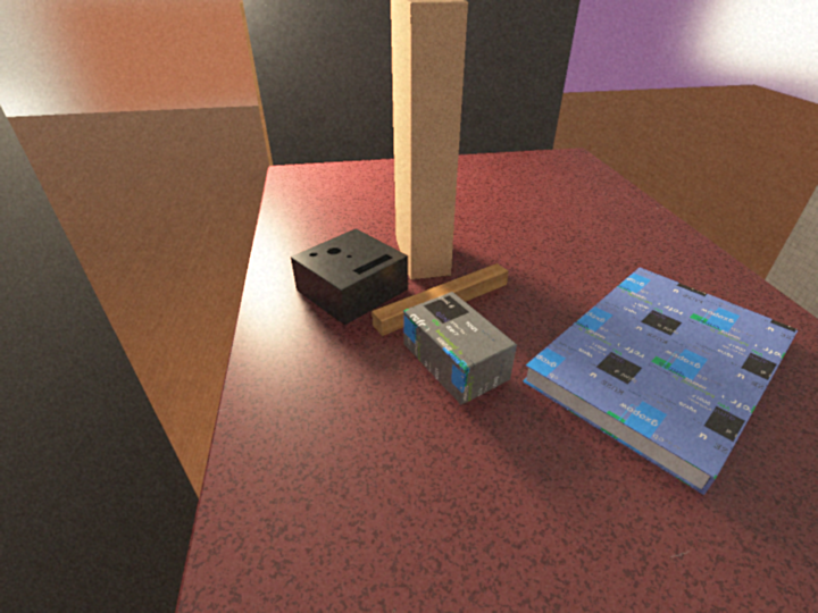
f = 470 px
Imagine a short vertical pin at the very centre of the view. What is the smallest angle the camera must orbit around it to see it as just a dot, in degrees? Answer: Approximately 53 deg.
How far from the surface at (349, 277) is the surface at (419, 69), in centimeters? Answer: Approximately 16.9cm.
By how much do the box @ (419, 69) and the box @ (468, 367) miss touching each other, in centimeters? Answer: Approximately 7.5cm.
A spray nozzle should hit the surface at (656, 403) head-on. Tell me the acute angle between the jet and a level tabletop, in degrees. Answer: Approximately 90 deg.
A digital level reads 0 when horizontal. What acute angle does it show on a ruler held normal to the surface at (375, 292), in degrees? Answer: Approximately 0 deg.
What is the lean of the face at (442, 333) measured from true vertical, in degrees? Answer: Approximately 90 deg.
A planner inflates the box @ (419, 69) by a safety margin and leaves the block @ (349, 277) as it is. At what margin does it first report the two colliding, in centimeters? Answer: Approximately 1.2cm.
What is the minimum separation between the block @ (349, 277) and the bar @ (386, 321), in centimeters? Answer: Approximately 1.7cm.
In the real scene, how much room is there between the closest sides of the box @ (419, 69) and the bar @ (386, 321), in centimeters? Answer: Approximately 2.5cm.
